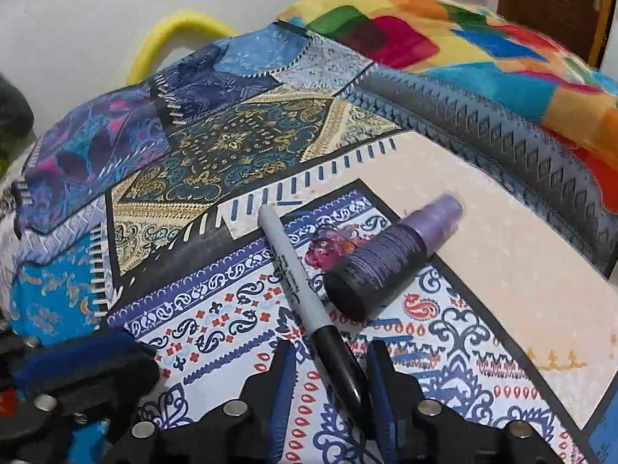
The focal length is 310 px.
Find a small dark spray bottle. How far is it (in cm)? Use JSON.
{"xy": [367, 279], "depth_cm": 12.6}
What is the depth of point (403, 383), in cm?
9.2
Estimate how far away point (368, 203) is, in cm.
18.7
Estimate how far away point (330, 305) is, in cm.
14.8
